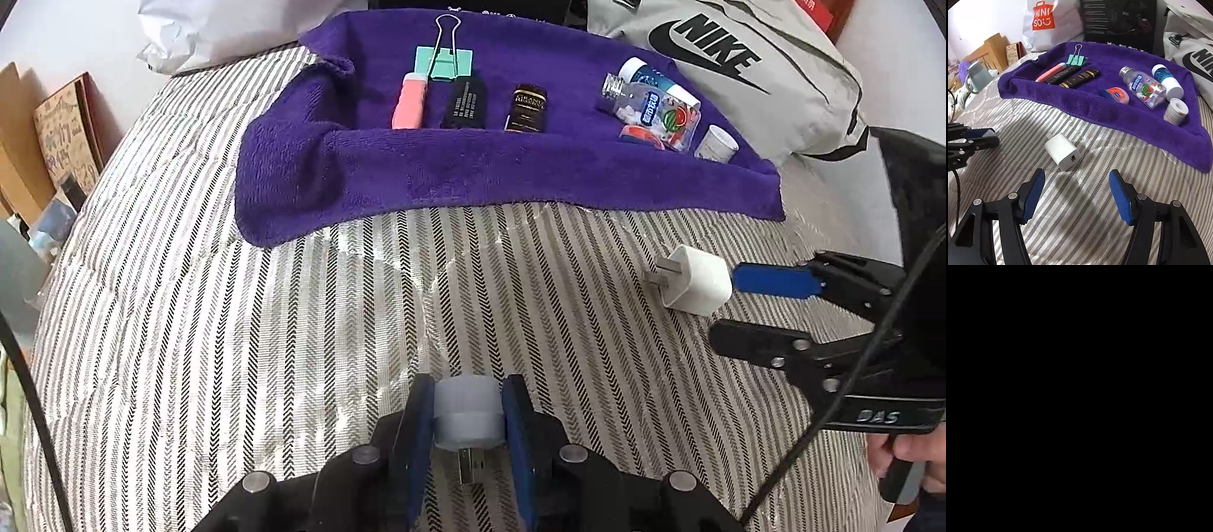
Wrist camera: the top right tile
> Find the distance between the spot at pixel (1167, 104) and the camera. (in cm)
Roughly 17 cm
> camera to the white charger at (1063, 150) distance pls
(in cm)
Roughly 12 cm
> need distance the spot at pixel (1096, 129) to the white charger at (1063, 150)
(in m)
Roughly 0.06 m
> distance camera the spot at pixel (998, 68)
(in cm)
Roughly 70 cm
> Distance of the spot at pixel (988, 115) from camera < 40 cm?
Yep
